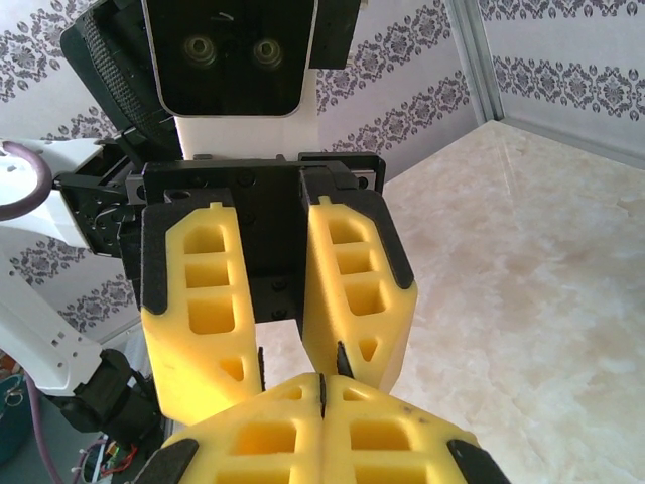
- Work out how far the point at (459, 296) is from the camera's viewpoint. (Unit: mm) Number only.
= 482
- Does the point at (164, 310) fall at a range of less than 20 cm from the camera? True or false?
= true
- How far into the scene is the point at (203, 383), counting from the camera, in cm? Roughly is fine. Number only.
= 9
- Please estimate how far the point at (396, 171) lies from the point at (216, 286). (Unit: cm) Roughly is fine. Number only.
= 76
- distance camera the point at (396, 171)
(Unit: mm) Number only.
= 827
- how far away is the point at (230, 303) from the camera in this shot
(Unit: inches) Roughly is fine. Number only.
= 4
